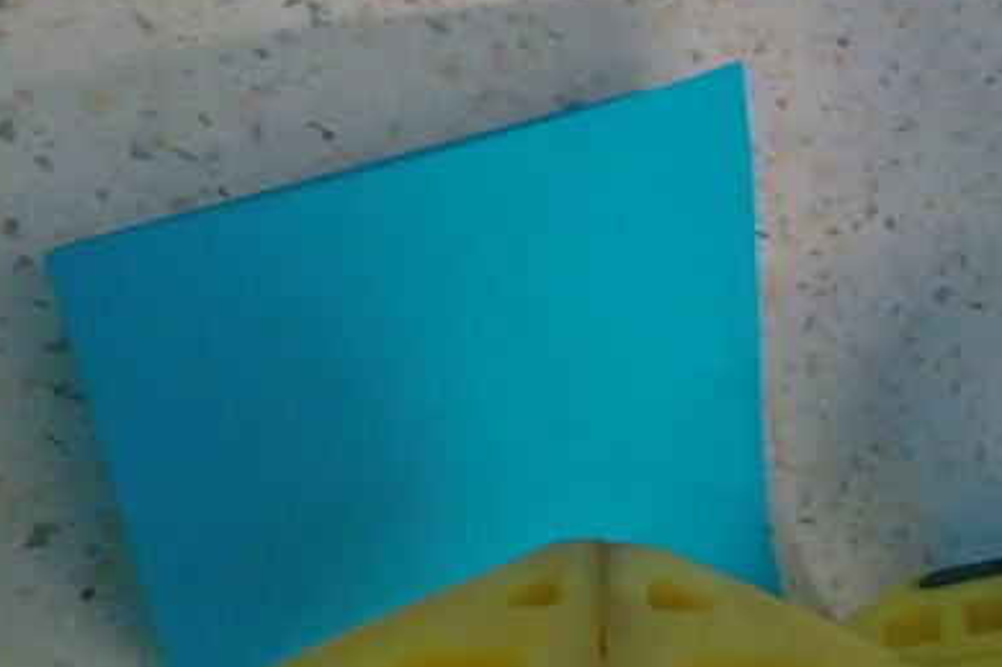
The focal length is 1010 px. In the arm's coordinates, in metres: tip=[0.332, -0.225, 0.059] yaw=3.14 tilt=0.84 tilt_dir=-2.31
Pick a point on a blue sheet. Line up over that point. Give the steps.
Blue sheet: at (374, 382)
Going straight down, the gripper lands at: (409, 534)
Error right in the image ≈ -0.005 m
Error up in the image ≈ 0.019 m
Image right, in the arm's axes = (cos(yaw), sin(yaw)) = (cos(3.14), sin(3.14)) = (-1.000, 0.002)
Image up, in the arm's axes = (-sin(yaw), cos(yaw)) = (-0.002, -1.000)
Move = error right × image right + error up × image up = -0.005 × (-1.000, 0.002) + 0.019 × (-0.002, -1.000) = (0.005, -0.019) m
New position = tip + move = (0.332, -0.225) + (0.005, -0.019) = (0.337, -0.244) m
Length of the move = √(0.005² + (-0.019)²) = 0.01965 m
Lined up before moving (within 0.02 m)? 0.01965 < 0.02, so yes
